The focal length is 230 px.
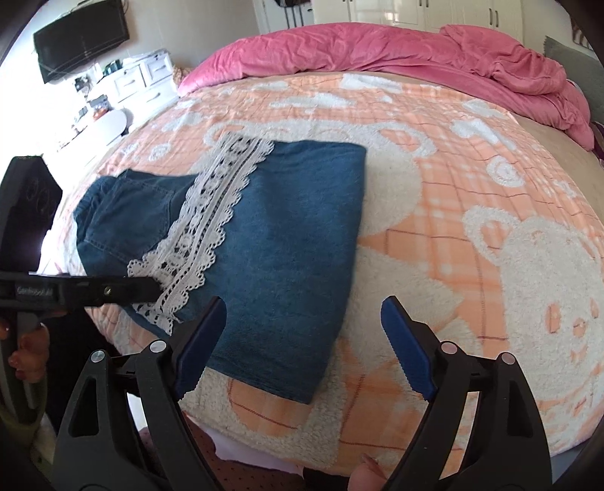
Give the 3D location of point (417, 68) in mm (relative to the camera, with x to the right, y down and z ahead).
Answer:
(366, -546, 517)

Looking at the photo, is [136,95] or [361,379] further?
[136,95]

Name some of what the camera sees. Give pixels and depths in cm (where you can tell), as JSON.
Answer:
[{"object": "white lace hem", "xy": [211, 212]}, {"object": "orange bear-print blanket", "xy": [472, 212], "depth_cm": 17.7}, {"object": "pink duvet", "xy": [396, 45]}]

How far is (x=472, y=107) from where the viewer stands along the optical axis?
0.354m

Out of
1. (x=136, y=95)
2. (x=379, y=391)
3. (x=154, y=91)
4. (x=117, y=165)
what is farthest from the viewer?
(x=154, y=91)

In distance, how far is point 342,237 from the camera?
0.168 meters

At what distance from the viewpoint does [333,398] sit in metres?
0.112

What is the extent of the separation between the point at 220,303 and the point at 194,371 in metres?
0.040

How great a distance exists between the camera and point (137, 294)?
136 mm

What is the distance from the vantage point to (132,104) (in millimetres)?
1017

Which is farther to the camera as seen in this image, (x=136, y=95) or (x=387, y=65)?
(x=136, y=95)

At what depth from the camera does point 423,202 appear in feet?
0.637

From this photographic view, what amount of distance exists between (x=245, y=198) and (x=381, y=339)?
0.491ft

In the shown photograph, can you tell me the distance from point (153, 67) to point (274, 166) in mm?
1699

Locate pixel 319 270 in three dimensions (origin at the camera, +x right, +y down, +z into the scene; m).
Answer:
(0.012, 0.020, 0.153)

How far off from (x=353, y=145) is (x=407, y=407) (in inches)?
9.03

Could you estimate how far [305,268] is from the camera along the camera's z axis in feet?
0.504

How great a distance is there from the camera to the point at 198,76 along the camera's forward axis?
2.510 feet
